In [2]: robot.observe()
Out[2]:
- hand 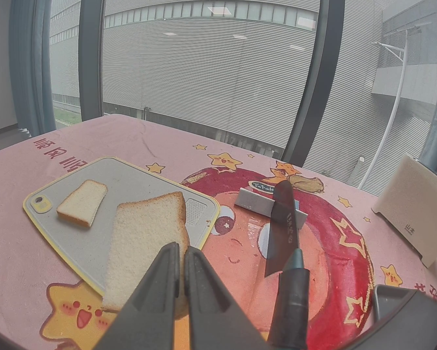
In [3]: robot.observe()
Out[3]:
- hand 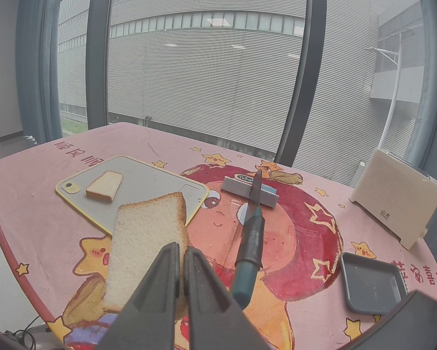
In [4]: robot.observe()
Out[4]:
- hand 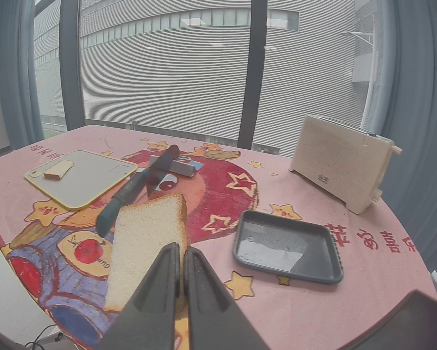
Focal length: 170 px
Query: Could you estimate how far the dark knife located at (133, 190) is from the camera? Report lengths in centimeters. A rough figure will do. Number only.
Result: 22
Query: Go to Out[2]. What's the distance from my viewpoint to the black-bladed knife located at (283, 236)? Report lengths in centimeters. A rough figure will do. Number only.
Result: 19
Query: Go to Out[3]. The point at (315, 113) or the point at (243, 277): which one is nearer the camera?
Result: point at (243, 277)
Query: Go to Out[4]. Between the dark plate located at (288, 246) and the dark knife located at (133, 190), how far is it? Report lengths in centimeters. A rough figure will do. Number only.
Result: 24
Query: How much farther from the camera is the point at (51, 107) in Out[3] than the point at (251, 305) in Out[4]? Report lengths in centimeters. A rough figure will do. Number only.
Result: 95
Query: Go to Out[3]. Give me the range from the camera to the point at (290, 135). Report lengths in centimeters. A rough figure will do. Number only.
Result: 76
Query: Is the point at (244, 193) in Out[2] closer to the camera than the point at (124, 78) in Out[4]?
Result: Yes
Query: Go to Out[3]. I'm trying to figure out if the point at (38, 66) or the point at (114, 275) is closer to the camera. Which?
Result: point at (114, 275)
